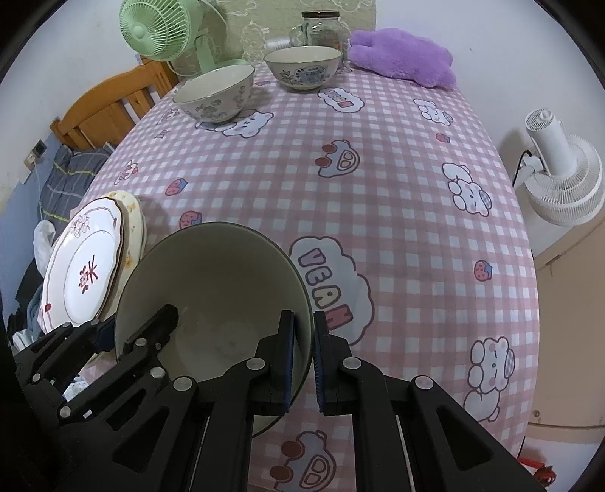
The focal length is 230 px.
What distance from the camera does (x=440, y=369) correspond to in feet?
0.484

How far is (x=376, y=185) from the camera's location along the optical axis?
22.2cm

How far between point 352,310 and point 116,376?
16.4 cm

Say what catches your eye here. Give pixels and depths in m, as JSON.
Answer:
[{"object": "pink-checked worktop", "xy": [397, 189], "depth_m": 0.218}]

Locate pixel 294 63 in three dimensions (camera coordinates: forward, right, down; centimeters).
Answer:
(24.2, -0.8, -27.6)

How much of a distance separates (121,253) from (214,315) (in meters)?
0.109

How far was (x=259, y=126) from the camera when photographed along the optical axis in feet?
0.929

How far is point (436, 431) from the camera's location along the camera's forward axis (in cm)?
4.3

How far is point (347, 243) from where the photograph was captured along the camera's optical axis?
0.199 meters

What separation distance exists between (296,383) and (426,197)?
215mm

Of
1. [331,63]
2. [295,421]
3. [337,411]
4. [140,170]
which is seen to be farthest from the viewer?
[140,170]

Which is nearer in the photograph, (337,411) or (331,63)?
(337,411)

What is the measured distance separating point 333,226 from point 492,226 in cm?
18.3

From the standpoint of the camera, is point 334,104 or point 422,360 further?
point 334,104

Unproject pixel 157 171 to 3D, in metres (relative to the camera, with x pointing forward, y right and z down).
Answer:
(0.272, -0.207, -0.127)

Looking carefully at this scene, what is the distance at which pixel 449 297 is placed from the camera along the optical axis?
17.0 centimetres

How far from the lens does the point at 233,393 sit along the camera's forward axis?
0.062m

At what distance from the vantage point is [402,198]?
21.4 cm
